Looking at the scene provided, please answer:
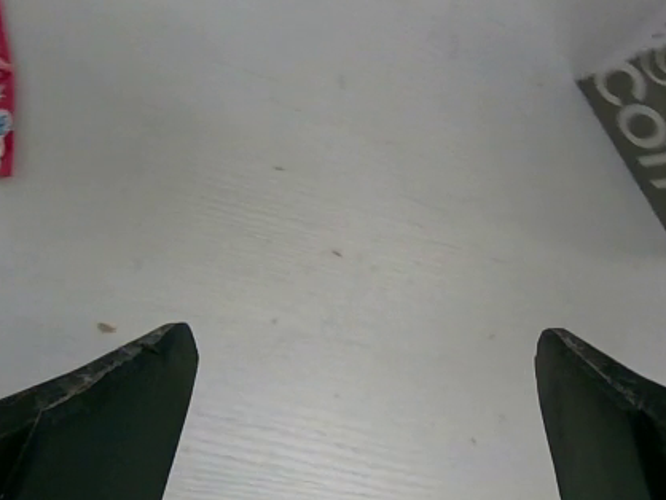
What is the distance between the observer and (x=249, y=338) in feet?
0.931

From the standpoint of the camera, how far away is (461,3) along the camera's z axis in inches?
12.44

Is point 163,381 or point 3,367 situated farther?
point 3,367

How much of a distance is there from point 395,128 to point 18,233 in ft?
0.560

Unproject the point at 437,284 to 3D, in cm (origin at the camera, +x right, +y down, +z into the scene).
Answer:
(5.3, 1.7, 31.1)

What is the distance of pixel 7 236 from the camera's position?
25.6 cm

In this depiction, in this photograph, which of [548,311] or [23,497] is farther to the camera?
[548,311]

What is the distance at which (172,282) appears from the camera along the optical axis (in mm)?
274

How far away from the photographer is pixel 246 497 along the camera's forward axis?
0.927ft

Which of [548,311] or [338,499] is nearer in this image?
[338,499]

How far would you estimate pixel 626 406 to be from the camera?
90 mm

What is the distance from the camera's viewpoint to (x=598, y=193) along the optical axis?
1.118 ft

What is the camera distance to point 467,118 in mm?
317

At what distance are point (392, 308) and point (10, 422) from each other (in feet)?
0.742

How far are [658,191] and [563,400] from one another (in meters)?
0.264

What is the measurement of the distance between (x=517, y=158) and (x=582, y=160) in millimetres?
43

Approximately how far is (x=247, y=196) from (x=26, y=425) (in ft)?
0.658

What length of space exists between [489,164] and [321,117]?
3.62 inches

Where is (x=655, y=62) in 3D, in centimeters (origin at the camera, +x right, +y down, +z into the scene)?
(15.4, -9.0, 28.9)

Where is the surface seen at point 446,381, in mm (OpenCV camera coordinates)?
(58, 67, 313)

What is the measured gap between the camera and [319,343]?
11.54 inches

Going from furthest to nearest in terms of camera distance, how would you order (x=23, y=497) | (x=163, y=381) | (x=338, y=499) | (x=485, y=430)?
(x=485, y=430) > (x=338, y=499) > (x=163, y=381) > (x=23, y=497)

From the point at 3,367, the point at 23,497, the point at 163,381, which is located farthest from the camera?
the point at 3,367
